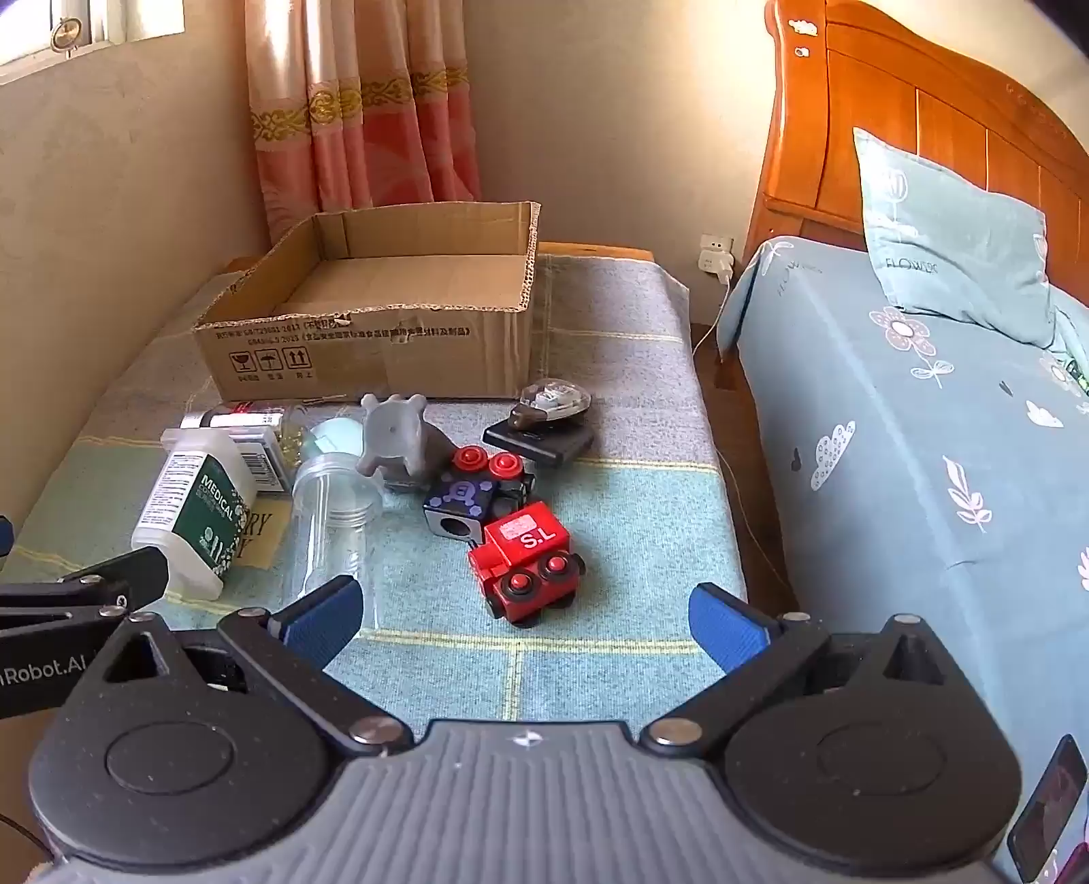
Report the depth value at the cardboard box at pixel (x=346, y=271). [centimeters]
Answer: 48 cm
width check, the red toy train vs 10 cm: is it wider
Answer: Nope
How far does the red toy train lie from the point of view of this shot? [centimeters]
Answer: 24 cm
